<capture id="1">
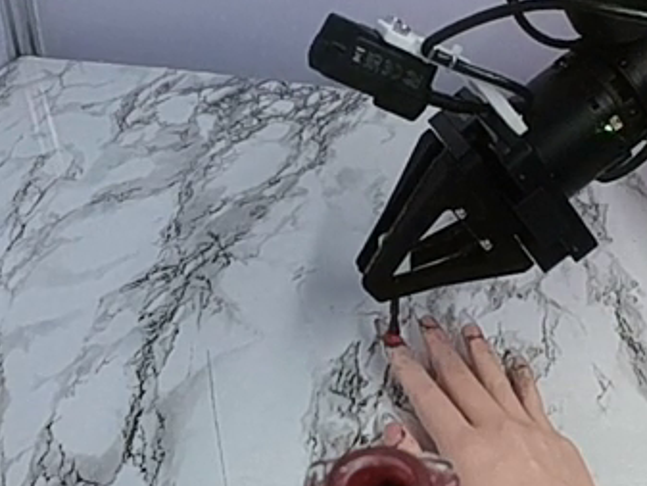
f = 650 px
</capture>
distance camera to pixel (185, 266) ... 42.8 cm.
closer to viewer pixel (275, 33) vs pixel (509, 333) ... Pixel (509, 333).
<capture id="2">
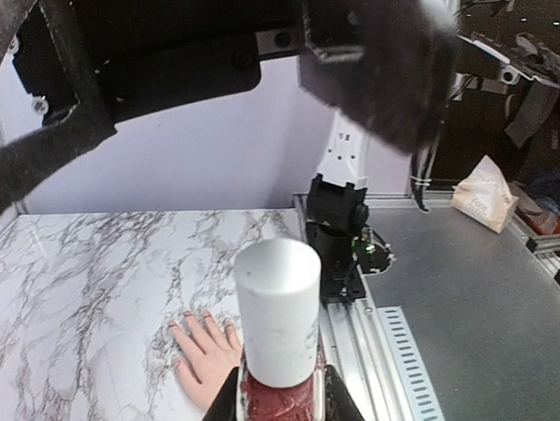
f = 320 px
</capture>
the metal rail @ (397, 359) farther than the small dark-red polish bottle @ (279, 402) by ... 29.1 cm.
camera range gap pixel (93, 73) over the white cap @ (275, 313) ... 3.0 cm.
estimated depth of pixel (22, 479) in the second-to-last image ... 30.4 cm.
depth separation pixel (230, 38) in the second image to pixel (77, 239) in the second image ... 46.1 cm.
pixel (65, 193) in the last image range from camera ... 66.1 cm.
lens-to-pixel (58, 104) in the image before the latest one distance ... 60.1 cm.
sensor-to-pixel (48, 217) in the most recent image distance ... 61.6 cm.
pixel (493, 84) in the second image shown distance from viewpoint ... 58.1 cm.
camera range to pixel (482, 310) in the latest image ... 41.5 cm.
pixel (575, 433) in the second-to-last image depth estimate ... 32.2 cm.
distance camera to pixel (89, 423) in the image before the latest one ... 33.3 cm.
